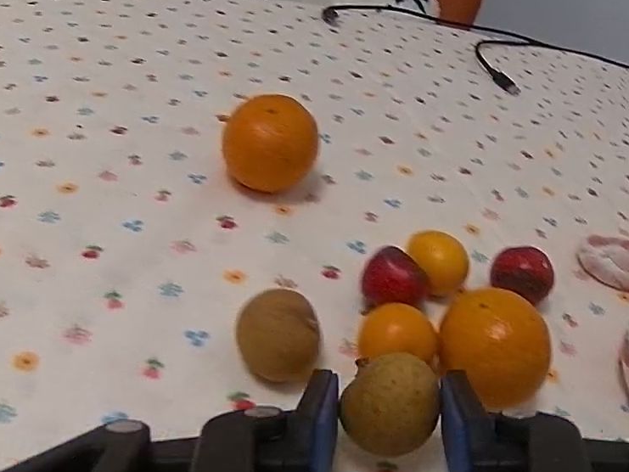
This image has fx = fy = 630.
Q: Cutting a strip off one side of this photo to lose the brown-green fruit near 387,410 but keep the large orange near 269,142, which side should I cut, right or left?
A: right
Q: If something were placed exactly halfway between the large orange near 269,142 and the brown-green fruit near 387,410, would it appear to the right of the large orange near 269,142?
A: yes
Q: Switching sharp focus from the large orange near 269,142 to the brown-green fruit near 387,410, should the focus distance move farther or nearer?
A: nearer
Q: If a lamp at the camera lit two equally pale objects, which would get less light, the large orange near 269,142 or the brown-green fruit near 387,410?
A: the large orange
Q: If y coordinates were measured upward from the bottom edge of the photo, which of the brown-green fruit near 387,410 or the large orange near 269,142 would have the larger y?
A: the large orange
